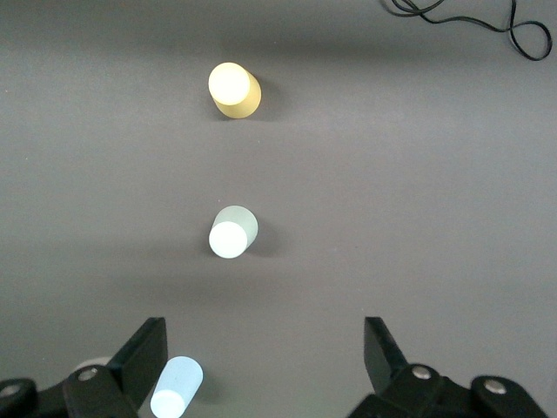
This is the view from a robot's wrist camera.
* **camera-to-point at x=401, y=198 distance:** 22.4 in.
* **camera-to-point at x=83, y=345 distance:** 24.6 in.
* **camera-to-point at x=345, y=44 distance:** 20.8 in.
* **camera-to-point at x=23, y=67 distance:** 21.3 in.
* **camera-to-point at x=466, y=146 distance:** 21.7 in.
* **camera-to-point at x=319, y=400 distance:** 25.1 in.
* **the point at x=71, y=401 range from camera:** 3.7 in.
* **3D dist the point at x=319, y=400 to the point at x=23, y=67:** 30.6 in.
